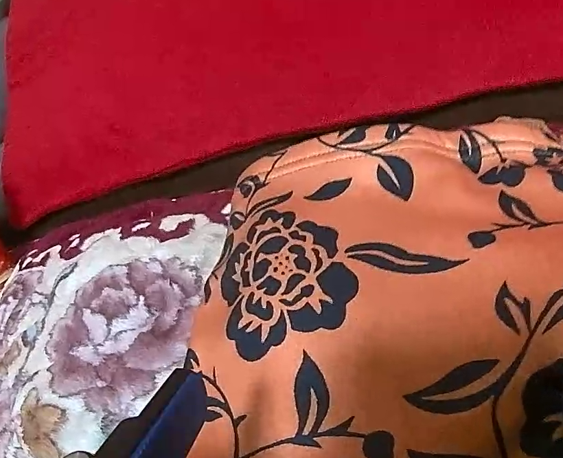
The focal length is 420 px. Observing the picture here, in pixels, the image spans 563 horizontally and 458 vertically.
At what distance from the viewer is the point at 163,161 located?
415 millimetres

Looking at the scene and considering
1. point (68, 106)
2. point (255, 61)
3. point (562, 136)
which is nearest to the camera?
point (562, 136)

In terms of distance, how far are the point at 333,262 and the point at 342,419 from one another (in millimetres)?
63

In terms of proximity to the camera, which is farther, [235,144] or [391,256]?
[235,144]

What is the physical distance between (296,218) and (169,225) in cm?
18.5

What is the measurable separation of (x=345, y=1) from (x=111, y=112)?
27.4 centimetres

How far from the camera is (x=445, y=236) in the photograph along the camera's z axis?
15.4 cm

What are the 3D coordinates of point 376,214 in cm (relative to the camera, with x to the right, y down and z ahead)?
(4.1, -0.6, 17.8)

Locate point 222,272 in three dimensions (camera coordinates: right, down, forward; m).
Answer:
(-0.030, 0.021, 0.208)

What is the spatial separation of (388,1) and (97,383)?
0.363 meters

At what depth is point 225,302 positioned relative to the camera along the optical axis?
19.2cm

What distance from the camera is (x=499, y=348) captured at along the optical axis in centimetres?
10.9

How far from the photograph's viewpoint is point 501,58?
28.8 cm

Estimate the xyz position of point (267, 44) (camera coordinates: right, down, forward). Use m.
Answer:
(-0.020, -0.169, 0.365)

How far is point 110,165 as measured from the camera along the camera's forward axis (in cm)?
44.1

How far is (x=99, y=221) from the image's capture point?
42.8 cm

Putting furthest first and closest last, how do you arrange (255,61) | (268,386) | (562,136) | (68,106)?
(68,106)
(255,61)
(562,136)
(268,386)

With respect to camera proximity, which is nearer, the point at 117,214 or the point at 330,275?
the point at 330,275

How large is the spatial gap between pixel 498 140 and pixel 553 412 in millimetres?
145

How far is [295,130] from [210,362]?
240mm

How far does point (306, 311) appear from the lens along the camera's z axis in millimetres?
158

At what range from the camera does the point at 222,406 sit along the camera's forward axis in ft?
0.511

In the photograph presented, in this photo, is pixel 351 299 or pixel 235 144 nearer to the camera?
pixel 351 299
